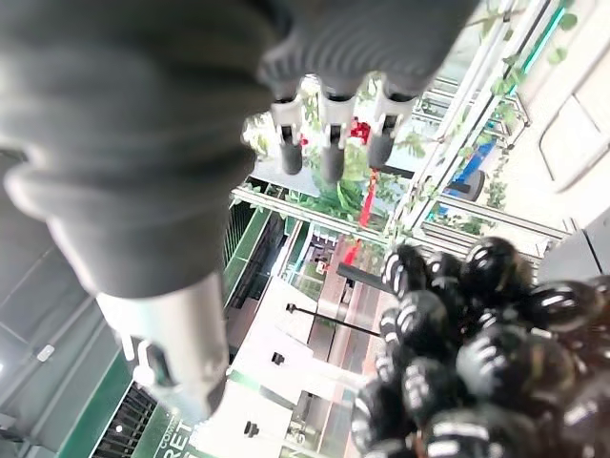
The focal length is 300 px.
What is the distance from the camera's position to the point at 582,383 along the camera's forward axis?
8.2 cm

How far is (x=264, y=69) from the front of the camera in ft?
0.20

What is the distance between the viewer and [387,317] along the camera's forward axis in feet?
0.39

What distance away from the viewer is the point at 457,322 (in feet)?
0.36

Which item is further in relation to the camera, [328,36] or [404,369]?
[404,369]

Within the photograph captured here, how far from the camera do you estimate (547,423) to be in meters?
0.08

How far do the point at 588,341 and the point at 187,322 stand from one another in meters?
0.12

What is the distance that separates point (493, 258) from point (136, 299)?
0.404ft

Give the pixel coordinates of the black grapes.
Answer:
[477, 353]

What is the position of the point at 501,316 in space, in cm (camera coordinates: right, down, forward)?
(7.7, 2.7, 11.0)

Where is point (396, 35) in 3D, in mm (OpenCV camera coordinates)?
(24, -46, 67)

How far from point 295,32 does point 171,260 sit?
55 mm

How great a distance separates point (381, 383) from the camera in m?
0.11

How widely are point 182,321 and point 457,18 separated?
3.88 inches

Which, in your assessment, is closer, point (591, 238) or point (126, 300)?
point (126, 300)

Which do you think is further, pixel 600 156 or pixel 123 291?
pixel 600 156

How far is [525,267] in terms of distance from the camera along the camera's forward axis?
0.12 meters

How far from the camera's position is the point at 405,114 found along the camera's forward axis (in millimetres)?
152
